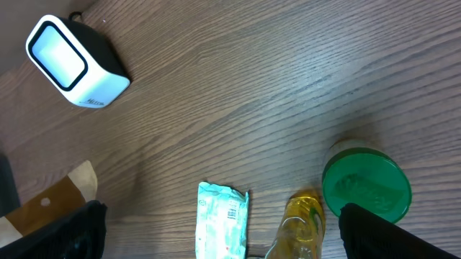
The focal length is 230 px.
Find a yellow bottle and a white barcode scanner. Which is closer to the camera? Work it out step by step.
Yellow bottle: pixel (297, 244), depth ≈ 20.8 cm
White barcode scanner: pixel (70, 53), depth ≈ 32.7 cm
Comparison: 20.8 < 32.7
Closer to the camera: yellow bottle
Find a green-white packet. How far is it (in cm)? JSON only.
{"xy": [223, 204], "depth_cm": 31.5}
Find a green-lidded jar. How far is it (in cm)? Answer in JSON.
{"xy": [364, 178], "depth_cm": 19.1}
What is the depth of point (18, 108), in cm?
52.2
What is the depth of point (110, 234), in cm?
44.4
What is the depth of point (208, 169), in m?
0.343
